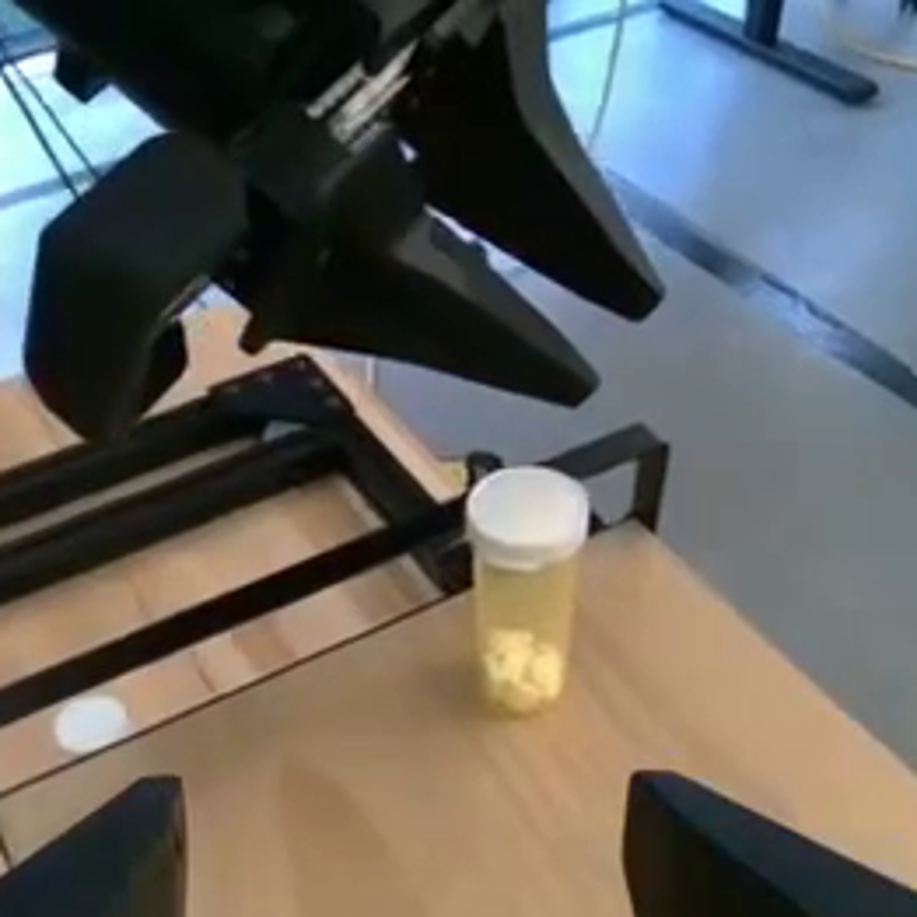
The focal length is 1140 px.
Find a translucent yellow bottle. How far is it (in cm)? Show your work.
Location: (523, 505)
Edge pixels: (474, 591), (575, 591)
Size in the image = 575 - 474 = 101 px
Actual size ≈ 2.3 cm
Distance from the camera = focal length · actual size / size in the image = 1140 · 2.3 / 101 = 26.0 cm
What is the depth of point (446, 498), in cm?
54.5
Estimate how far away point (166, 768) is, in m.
0.287
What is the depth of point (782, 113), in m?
2.554
